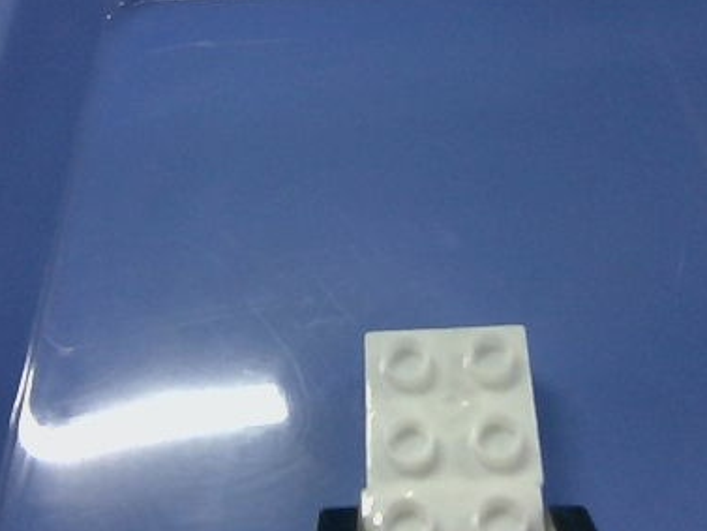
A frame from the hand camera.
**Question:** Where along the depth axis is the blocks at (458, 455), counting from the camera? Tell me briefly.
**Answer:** Depth: 16.0 cm.

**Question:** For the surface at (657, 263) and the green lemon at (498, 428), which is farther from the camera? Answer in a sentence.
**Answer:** This image doesn't seem to have a green lemon in it.

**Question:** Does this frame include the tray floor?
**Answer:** Yes.

